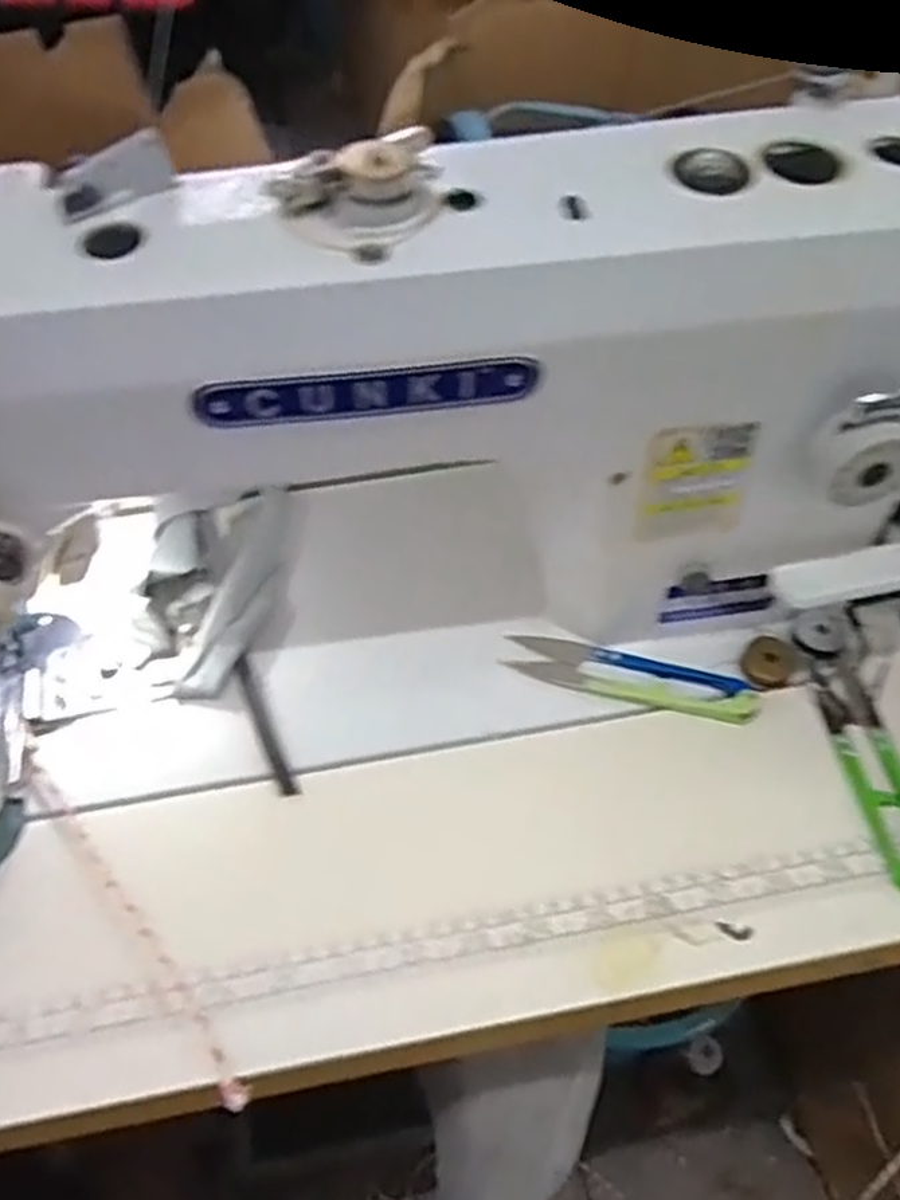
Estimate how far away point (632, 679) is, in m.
0.445
